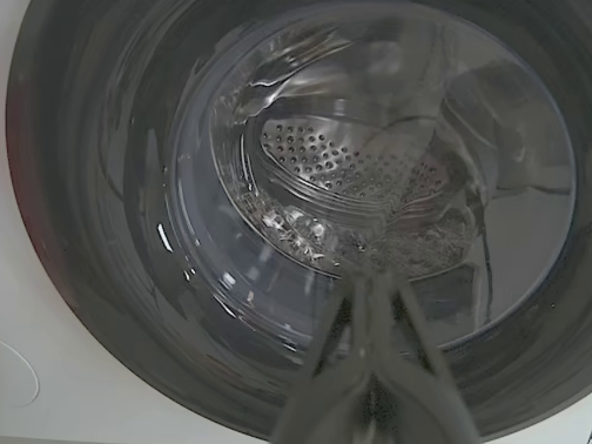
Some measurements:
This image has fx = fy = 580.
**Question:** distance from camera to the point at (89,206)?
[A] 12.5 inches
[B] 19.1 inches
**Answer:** B

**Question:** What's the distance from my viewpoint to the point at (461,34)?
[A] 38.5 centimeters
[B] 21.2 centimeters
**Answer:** A

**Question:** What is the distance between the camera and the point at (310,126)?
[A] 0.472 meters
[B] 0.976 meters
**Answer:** A

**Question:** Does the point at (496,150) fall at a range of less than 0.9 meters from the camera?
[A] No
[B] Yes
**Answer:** B

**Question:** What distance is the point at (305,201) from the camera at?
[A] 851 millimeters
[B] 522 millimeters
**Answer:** B

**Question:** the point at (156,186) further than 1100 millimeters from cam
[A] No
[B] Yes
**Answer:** A

